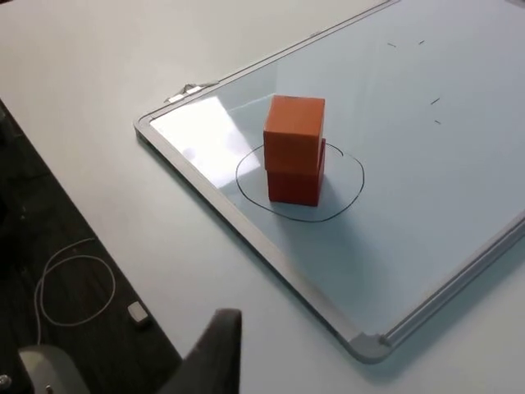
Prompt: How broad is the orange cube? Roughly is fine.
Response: ~5 centimetres

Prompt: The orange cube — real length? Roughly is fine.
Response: ~7 centimetres

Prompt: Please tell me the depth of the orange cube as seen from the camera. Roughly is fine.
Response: ~43 centimetres

